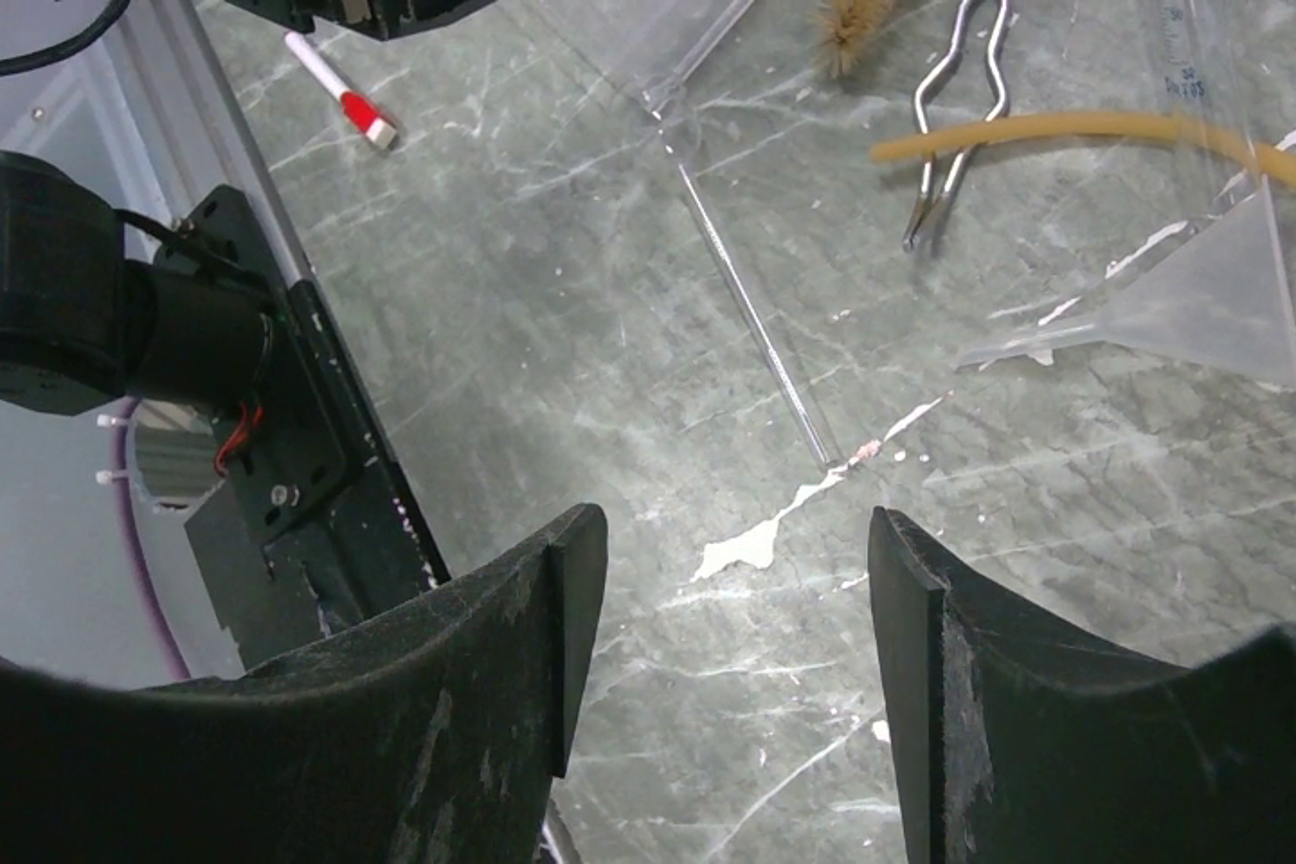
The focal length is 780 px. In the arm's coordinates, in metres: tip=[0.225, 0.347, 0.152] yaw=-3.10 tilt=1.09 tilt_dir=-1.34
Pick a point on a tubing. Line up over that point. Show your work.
Tubing: pixel (1104, 125)
Spot straight below the gripper: (890, 549)
Gap right in the picture ≈ 0.082 m
Gap up in the picture ≈ 0.143 m
Picture right, in the arm's axes = (cos(yaw), sin(yaw)) = (cos(-3.10), sin(-3.10)) = (-0.999, -0.042)
Picture up, in the arm's axes = (-sin(yaw), cos(yaw)) = (0.042, -0.999)
Move = gap right × picture right + gap up × picture up = 0.082 × (-0.999, -0.042) + 0.143 × (0.042, -0.999) = (-0.076, -0.146) m
Target = tip + move = (0.225, 0.347) + (-0.076, -0.146) = (0.149, 0.201) m
Length of the move = √((-0.076)² + (-0.146)²) = 0.165 m
Lined up to begin with (within 0.02 m)? 0.165 ≥ 0.02, so no
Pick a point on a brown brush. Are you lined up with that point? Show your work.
Brown brush: pixel (850, 36)
Spot straight below the gripper: (890, 549)
Gap right in the picture ≈ -0.004 m
Gap up in the picture ≈ 0.192 m
Picture right, in the arm's axes = (cos(yaw), sin(yaw)) = (cos(-3.10), sin(-3.10)) = (-0.999, -0.042)
Picture up, in the arm's axes = (-sin(yaw), cos(yaw)) = (0.042, -0.999)
Move = gap right × picture right + gap up × picture up = -0.004 × (-0.999, -0.042) + 0.192 × (0.042, -0.999) = (0.012, -0.192) m
Target = tip + move = (0.225, 0.347) + (0.012, -0.192) = (0.237, 0.155) m
Length of the move = √(0.012² + (-0.192)²) = 0.192 m
Lined up (within 0.02 m)? 0.192 ≥ 0.02, so no
